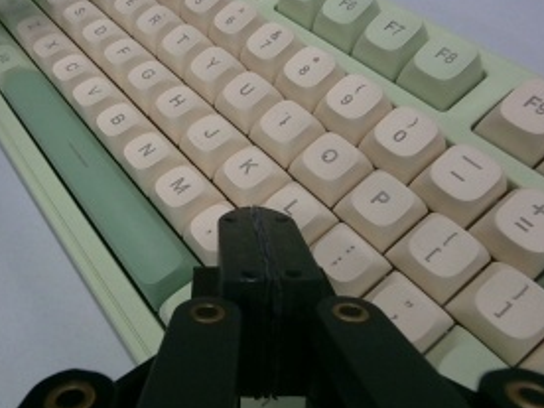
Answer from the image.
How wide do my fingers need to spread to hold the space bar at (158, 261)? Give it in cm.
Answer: 1.6 cm.
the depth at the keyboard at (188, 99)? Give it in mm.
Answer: 146 mm.
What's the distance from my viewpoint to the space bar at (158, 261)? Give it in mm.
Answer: 119 mm.
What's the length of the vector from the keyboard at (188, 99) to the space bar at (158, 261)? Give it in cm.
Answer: 5.9 cm.
